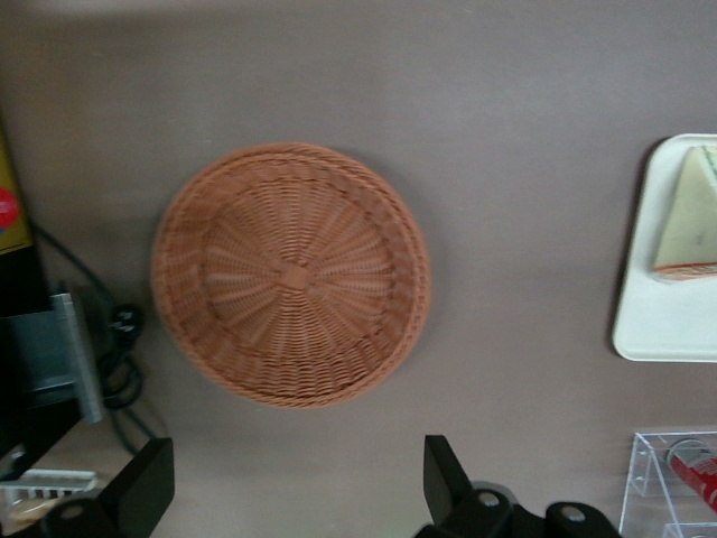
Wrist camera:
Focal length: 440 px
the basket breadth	29.5 centimeters
